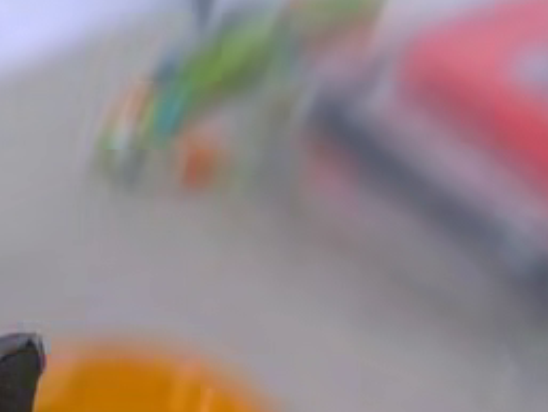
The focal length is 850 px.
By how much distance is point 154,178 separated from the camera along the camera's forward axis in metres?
0.566

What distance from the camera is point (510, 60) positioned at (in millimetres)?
477

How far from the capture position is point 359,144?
0.450m

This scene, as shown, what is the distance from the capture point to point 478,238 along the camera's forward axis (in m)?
0.430

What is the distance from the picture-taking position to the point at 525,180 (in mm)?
430

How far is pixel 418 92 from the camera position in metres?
0.467

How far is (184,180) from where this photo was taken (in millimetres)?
558

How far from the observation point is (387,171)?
0.443 m

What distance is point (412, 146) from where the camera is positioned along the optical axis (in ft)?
1.474
